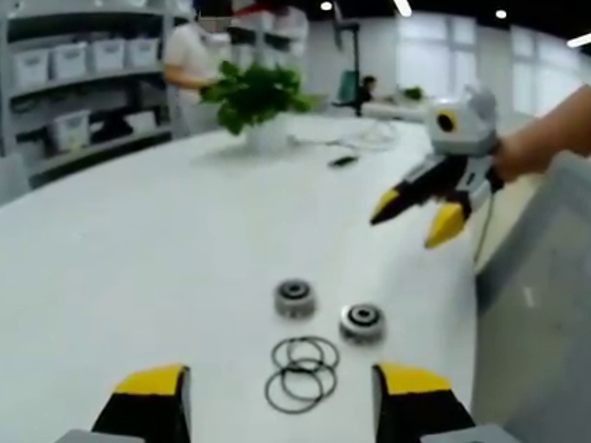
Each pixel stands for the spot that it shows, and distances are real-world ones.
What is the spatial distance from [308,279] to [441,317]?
0.156 meters

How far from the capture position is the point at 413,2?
401.6 centimetres

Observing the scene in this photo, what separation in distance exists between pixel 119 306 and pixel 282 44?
4.683m

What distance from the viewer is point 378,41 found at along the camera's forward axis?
458.1 cm

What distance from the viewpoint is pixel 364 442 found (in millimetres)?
163

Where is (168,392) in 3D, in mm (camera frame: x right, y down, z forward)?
(-39, 54, 78)

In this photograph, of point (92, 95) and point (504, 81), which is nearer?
point (92, 95)

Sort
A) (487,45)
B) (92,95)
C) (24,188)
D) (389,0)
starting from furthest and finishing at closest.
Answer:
(389,0) > (487,45) > (92,95) > (24,188)

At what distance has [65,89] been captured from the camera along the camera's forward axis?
70.96 inches

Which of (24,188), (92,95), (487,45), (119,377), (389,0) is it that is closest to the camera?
(119,377)

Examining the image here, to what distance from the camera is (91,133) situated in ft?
6.686

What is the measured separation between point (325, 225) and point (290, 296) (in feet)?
0.653

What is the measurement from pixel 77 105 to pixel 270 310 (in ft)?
9.557

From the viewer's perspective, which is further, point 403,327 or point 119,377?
point 403,327

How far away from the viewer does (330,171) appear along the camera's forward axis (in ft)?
2.422

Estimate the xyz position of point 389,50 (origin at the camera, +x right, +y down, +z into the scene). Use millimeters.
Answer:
(1713, -3036, 4550)

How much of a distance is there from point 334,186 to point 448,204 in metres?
0.381

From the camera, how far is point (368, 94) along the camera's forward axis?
432.0 cm

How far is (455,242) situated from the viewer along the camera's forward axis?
0.409 m

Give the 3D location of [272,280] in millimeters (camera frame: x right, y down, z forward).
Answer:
(-26, 68, 340)

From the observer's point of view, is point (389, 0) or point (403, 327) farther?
point (389, 0)

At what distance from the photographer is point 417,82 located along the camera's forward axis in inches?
177.67

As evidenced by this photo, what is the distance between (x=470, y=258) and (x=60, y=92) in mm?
2940
